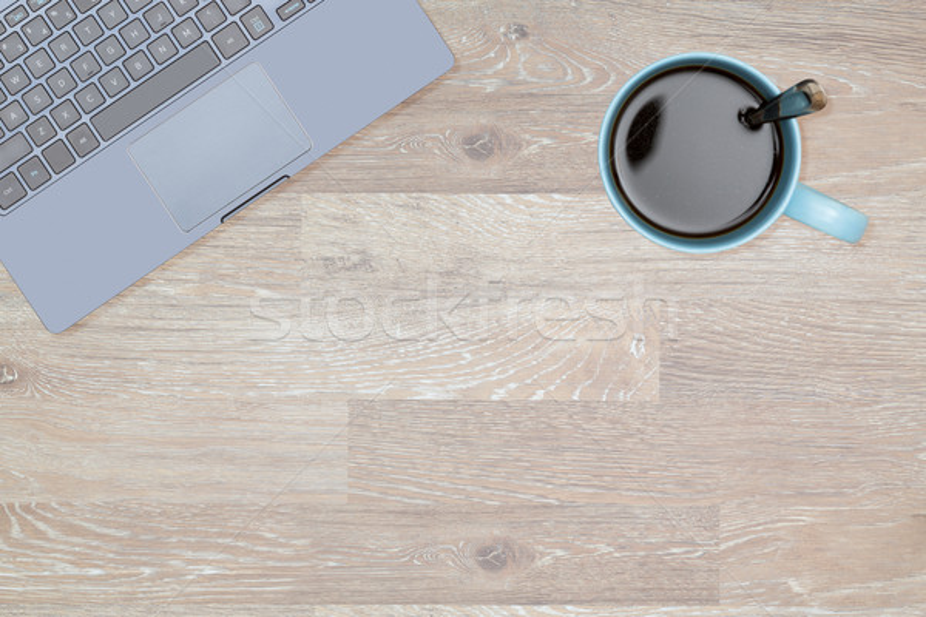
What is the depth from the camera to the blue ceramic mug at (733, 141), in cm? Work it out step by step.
Edges: (618, 213), (863, 213)
True span parallel to the image plane ≈ 17.8 cm
Span in the image = 863 - 618 = 245 px
Focal length ≈ 680 px
Depth = focal length × true span / span in the image = 680 × 17.8 / 245 = 49.4 cm
